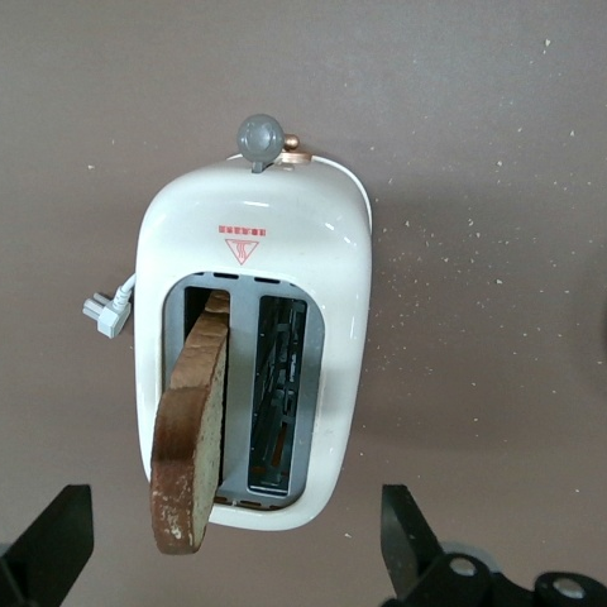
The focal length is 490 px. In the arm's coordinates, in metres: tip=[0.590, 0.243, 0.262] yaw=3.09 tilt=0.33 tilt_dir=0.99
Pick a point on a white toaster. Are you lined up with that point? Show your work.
White toaster: at (259, 328)
Going straight down, the gripper lands at: (287, 340)
Gap right in the image: about -0.015 m
Gap up in the image: about 0.011 m
Image right, in the arm's axes = (cos(yaw), sin(yaw)) = (cos(3.09), sin(3.09)) = (-0.999, 0.052)
Image up, in the arm's axes = (-sin(yaw), cos(yaw)) = (-0.052, -0.999)
Move = gap right * image right + gap up * image up = -0.015 * (-0.999, 0.052) + 0.011 * (-0.052, -0.999) = (0.014, -0.012) m
New position = tip + move = (0.590, 0.243) + (0.014, -0.012) = (0.604, 0.231) m
Length of the move = sqrt(0.014^2 + (-0.012)^2) = 0.018 m
Lined up (within 0.02 m)? 0.018 < 0.02, so yes
